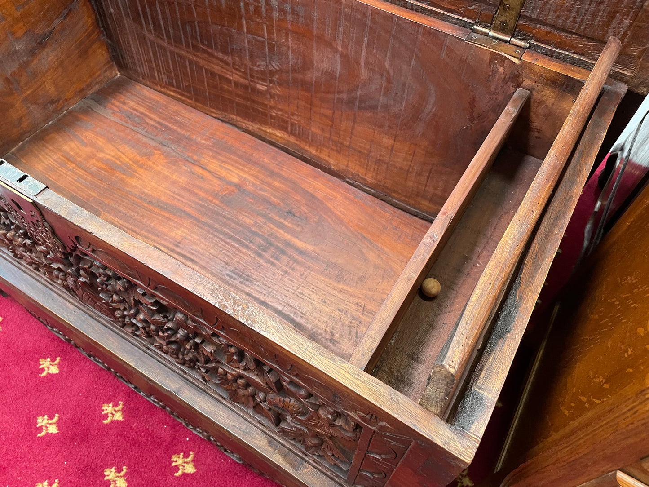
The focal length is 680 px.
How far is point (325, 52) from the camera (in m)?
0.93
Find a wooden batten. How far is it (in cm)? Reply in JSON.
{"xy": [513, 245], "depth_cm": 61.9}
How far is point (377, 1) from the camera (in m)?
0.85
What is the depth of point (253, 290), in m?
0.93
